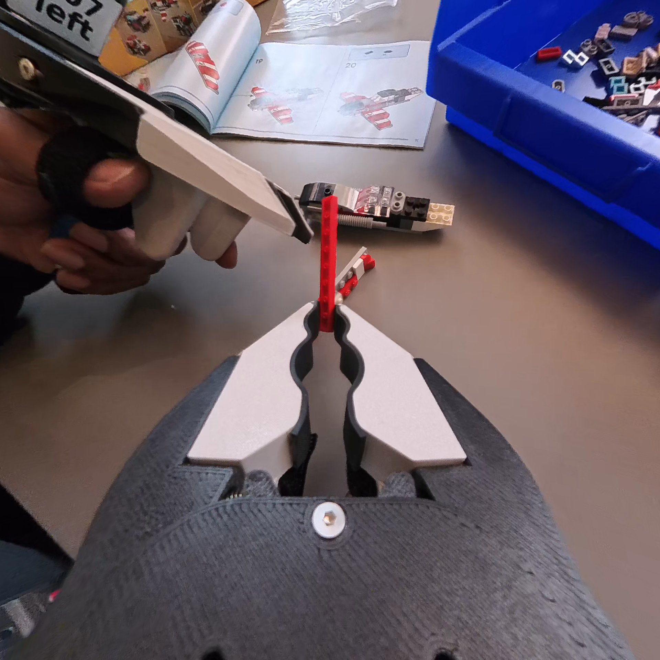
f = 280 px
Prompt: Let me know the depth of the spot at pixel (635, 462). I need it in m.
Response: 0.133 meters

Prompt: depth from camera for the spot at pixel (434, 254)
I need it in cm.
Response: 18.6 centimeters

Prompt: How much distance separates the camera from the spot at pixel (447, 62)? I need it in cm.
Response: 17.2 centimeters

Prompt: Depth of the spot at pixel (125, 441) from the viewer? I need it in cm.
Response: 17.8 centimeters

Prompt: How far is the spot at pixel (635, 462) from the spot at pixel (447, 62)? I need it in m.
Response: 0.244 meters

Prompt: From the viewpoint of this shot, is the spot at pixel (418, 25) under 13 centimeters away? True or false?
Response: false

